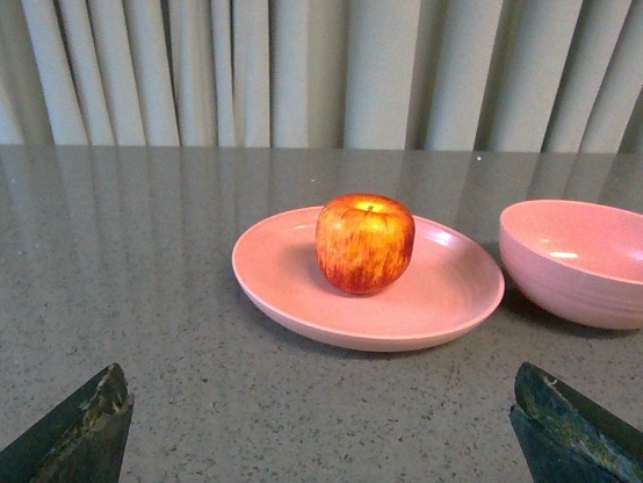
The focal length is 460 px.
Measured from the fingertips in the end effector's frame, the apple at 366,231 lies 5 cm right, 6 cm down and 20 cm forward.
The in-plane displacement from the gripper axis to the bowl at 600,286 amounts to 18 cm right and 7 cm down.
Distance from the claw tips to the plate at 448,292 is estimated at 27 cm.
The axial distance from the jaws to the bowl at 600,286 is 15 cm.
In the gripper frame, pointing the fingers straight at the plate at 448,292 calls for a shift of 12 cm right and 11 cm down.
